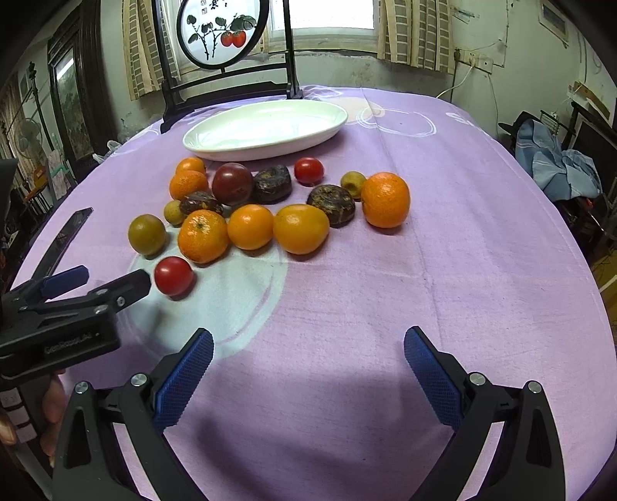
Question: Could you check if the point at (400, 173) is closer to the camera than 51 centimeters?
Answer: Yes

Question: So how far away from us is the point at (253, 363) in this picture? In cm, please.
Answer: 13.0 centimeters

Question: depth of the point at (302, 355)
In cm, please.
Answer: 13.2 centimeters

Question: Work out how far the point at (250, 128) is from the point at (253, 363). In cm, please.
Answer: 38.0 centimeters

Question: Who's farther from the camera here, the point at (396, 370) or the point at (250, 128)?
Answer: The point at (250, 128)

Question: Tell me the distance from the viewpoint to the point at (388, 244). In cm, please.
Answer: 18.2 centimeters

